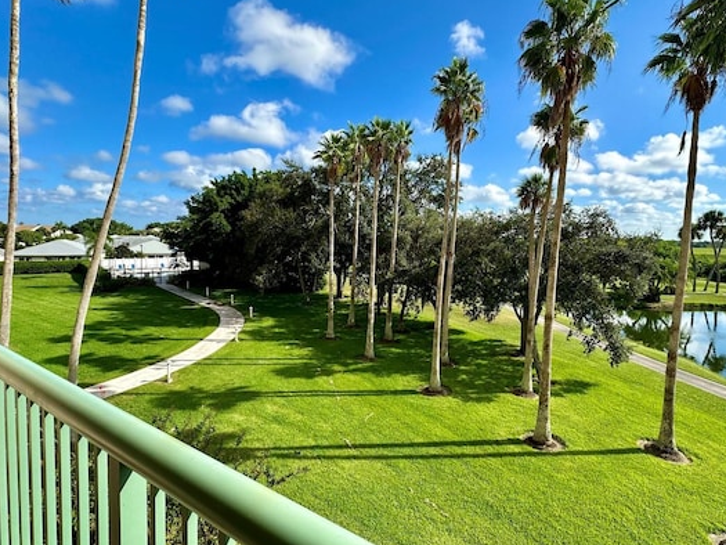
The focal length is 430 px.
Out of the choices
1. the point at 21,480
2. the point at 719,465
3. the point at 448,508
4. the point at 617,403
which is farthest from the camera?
the point at 617,403

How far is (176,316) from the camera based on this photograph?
27.3 meters

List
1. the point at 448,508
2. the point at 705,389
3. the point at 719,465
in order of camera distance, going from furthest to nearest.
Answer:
1. the point at 705,389
2. the point at 719,465
3. the point at 448,508

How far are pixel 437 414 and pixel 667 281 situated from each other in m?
41.8

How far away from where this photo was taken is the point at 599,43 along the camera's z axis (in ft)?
34.0

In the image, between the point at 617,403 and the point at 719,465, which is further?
the point at 617,403

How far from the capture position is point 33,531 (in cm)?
175

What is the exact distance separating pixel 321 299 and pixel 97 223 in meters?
63.0

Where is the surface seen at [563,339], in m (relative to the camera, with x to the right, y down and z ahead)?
(12.89, 4.27, 27.58)

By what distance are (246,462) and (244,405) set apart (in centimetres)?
366

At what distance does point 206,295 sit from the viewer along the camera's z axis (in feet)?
120

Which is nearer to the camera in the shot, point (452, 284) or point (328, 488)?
point (328, 488)

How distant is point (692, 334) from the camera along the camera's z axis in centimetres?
3693

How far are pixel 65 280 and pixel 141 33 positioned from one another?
41799mm

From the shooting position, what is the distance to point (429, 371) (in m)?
18.1

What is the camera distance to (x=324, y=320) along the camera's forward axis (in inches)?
1079

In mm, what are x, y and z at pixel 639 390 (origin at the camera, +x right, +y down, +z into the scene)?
(11473, 4875, 17797)

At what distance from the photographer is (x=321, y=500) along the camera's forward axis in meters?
9.26

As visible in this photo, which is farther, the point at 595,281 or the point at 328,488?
the point at 595,281

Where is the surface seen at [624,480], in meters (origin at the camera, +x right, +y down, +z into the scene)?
(6.38, 5.06, 10.59)

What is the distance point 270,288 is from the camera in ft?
126

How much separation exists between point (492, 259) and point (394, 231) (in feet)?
16.2

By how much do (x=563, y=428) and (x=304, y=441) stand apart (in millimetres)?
7900
